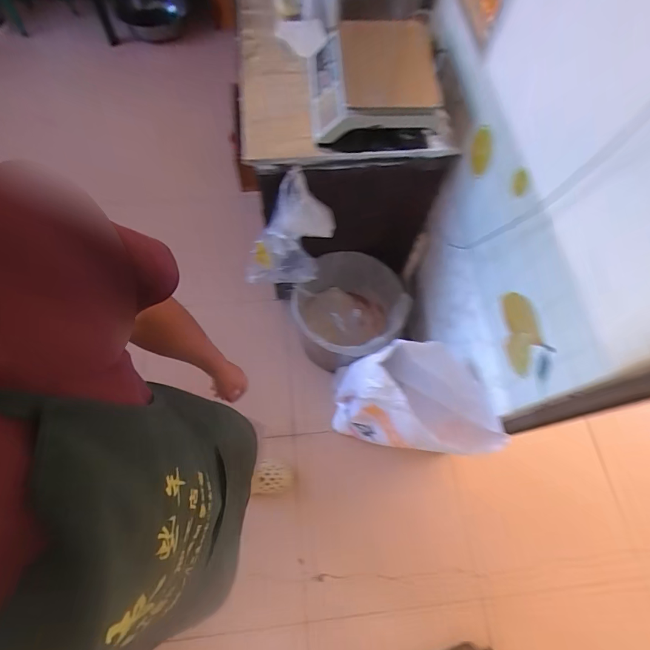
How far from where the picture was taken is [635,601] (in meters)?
1.203

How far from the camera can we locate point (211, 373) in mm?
666

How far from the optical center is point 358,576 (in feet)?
4.001

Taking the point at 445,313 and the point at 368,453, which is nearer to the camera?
the point at 445,313

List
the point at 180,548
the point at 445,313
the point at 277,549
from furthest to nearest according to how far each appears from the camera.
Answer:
the point at 277,549
the point at 445,313
the point at 180,548

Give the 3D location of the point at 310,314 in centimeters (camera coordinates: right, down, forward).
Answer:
(-6.0, -4.0, 150.1)

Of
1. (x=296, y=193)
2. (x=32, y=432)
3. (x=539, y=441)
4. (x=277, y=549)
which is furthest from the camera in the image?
(x=539, y=441)

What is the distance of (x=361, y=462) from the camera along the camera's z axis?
54.39 inches

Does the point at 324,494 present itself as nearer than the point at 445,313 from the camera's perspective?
No

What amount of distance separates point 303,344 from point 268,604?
85.6 cm

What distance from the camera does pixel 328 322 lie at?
1.503 metres

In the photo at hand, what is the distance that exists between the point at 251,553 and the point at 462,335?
0.982m

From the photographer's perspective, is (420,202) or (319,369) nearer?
(420,202)

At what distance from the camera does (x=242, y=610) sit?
3.830 feet

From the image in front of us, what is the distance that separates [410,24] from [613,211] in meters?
0.873

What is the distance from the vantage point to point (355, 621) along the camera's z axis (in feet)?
3.793

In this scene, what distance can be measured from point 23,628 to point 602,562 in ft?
5.314

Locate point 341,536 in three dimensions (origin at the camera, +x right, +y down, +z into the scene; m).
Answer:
(0.055, 0.724, 1.280)

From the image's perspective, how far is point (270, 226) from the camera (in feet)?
3.498

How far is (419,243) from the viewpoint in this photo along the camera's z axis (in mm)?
1227

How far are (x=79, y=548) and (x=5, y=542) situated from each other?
4.7 centimetres

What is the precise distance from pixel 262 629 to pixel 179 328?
1122 mm

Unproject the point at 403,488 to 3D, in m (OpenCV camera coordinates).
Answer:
(0.285, 0.594, 1.358)
